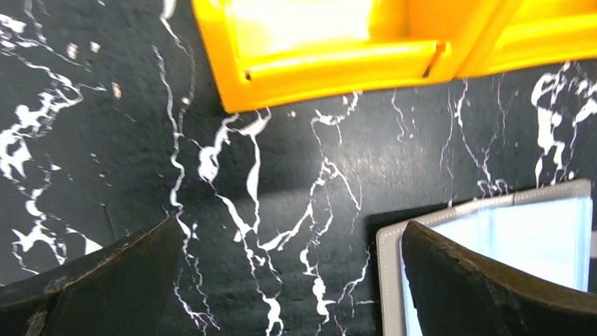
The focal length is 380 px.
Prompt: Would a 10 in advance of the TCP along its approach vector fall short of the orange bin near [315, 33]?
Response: no

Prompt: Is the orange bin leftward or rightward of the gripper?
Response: right

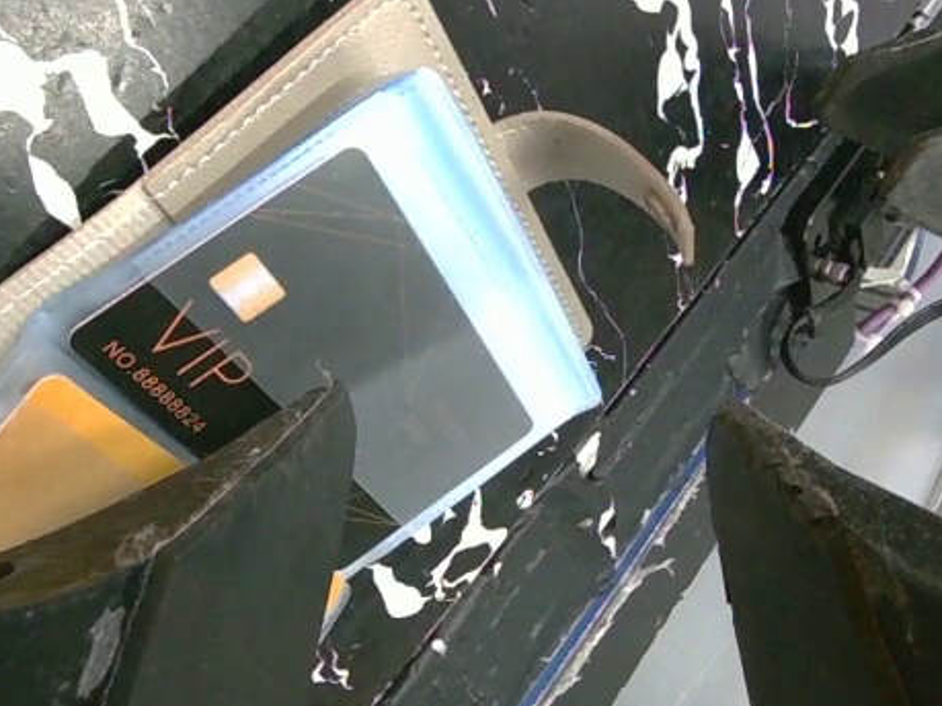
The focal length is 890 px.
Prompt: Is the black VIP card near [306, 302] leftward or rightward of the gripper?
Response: left

